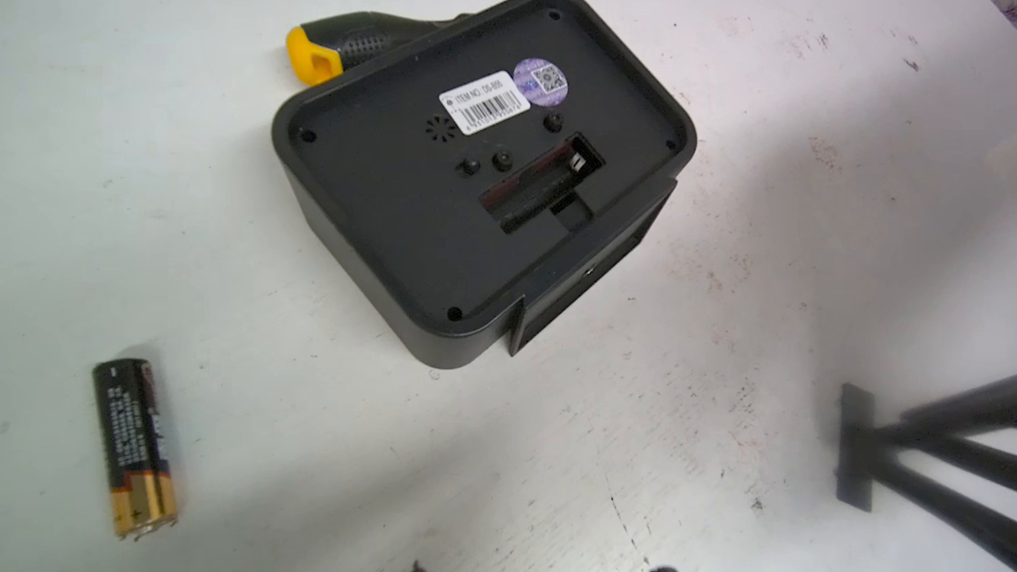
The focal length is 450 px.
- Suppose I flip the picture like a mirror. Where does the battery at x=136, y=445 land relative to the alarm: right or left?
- right
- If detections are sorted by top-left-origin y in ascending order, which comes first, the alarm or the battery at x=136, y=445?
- the alarm
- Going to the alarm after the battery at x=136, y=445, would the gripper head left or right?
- right
